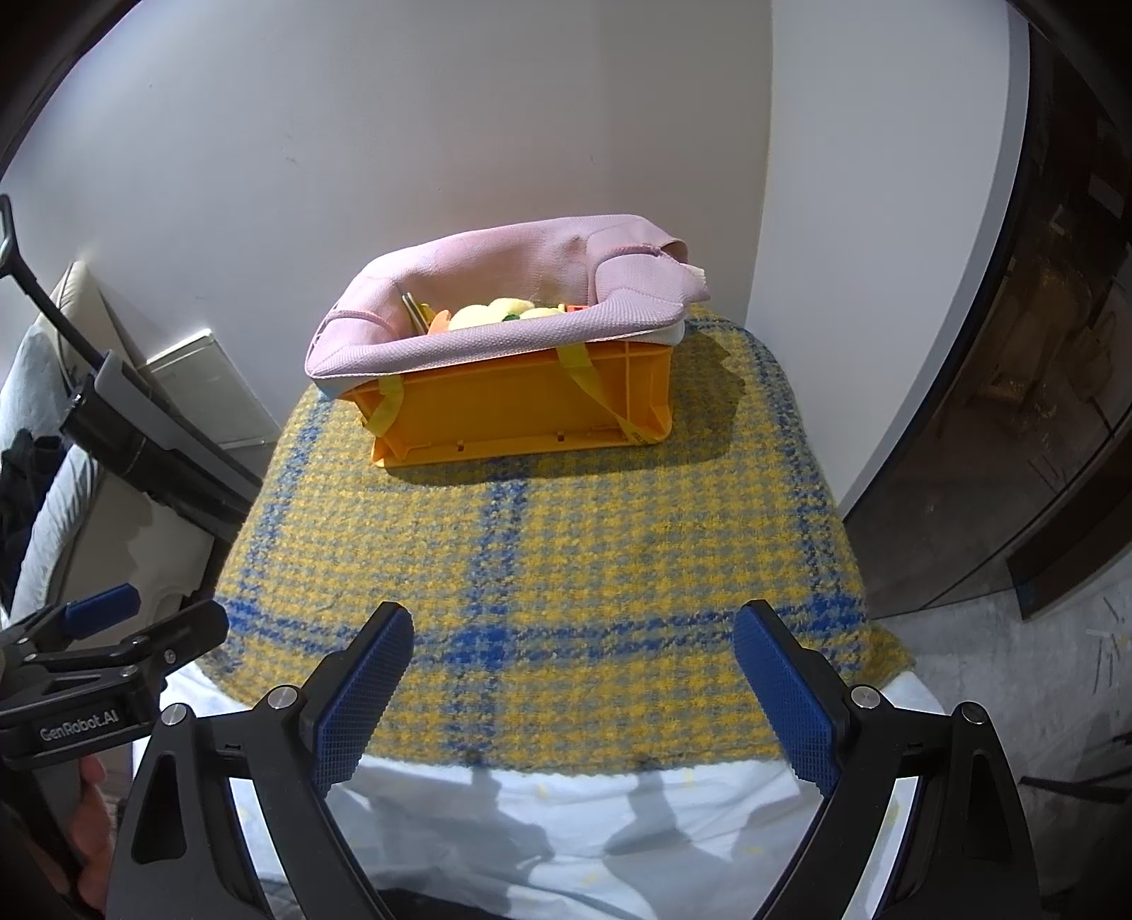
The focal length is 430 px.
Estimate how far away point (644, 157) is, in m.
0.37
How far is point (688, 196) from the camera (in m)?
0.41
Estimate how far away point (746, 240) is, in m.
0.45
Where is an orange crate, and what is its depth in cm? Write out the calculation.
Position in the image: (521, 404)
Endpoints: (396, 413), (668, 389)
Size in pixels = sqrt((668 - 396)^2 + (413 - 389)^2) = 273 px
True size: about 23.7 cm
Depth = focal length * true size / size in pixels = 430 * 23.7 / 273 = 37.3 cm
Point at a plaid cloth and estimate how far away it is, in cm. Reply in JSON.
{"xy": [572, 592], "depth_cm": 32.7}
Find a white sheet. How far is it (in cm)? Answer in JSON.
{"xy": [670, 844], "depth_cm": 21.0}
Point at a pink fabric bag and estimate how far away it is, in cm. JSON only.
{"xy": [615, 263], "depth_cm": 31.5}
